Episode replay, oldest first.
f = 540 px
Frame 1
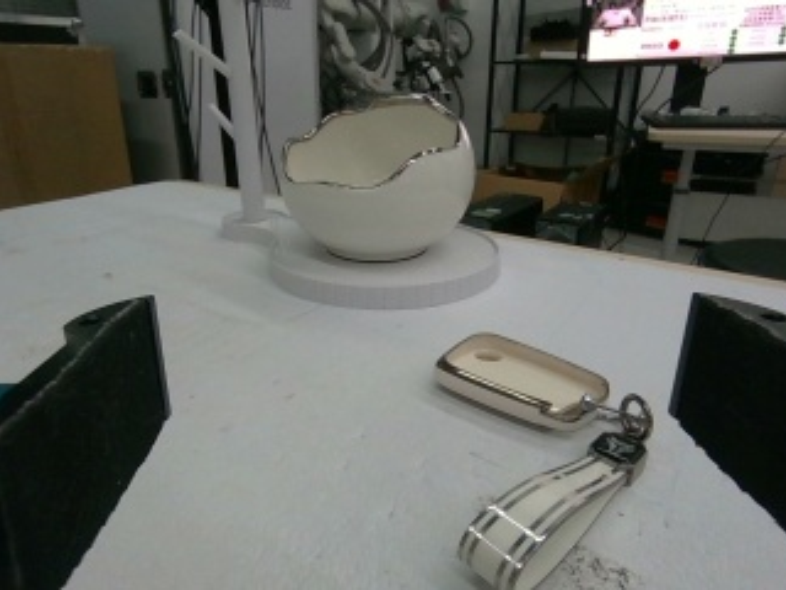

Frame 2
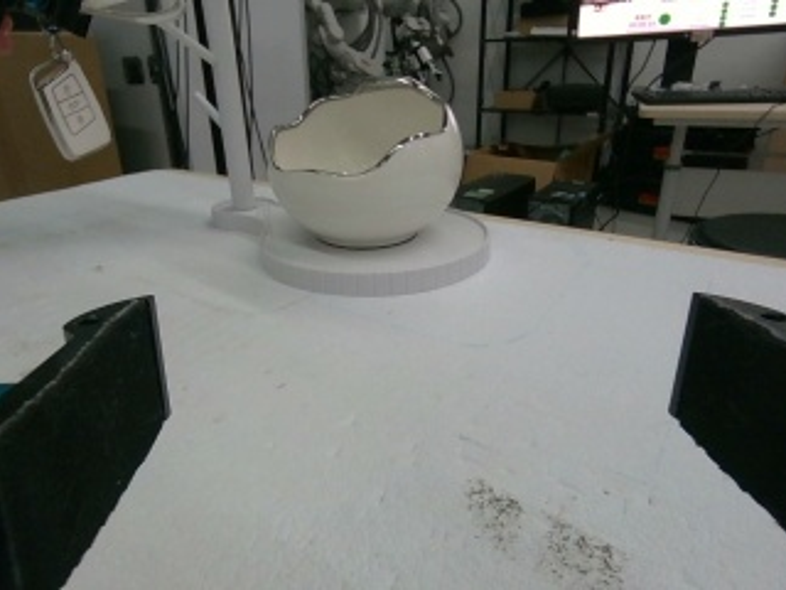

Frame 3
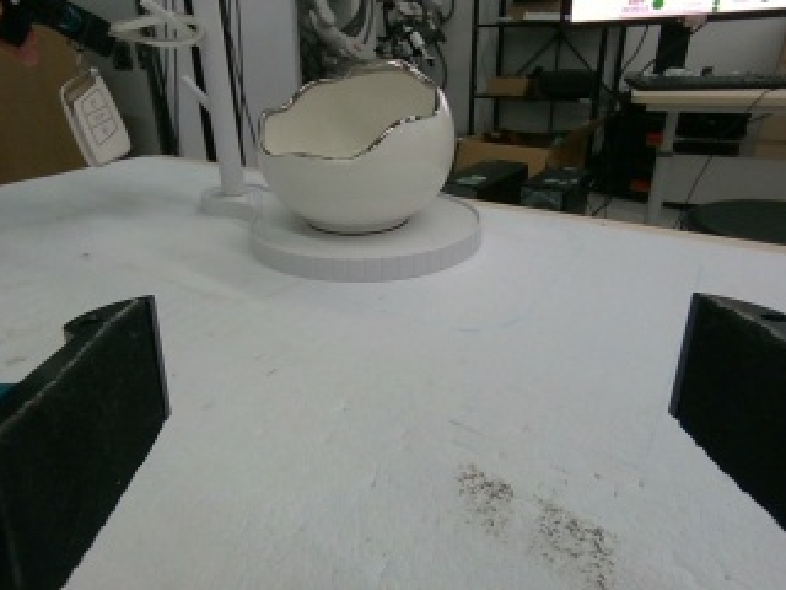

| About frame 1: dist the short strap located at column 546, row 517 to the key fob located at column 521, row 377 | 3.4 in |
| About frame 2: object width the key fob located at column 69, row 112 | 1.3 in |
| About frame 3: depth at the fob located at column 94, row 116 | 15.4 in |
